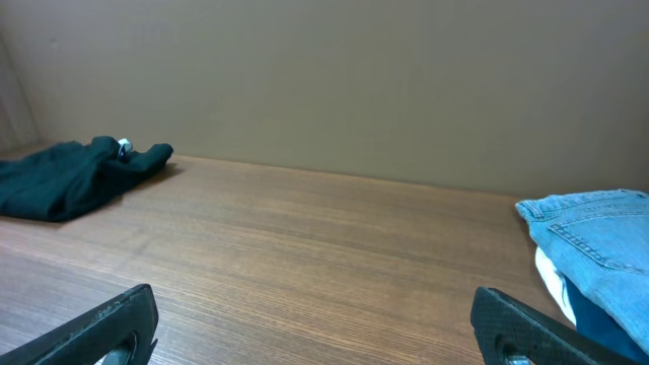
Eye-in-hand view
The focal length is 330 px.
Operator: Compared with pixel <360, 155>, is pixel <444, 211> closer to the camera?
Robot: Yes.
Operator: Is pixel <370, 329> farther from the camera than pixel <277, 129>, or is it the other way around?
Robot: Pixel <277, 129>.
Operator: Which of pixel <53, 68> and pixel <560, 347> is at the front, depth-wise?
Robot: Pixel <560, 347>.
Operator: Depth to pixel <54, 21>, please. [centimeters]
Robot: 71.2 cm.
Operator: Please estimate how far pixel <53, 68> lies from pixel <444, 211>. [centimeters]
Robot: 92.4 cm.
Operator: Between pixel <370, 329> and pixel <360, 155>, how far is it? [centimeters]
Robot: 37.1 cm.
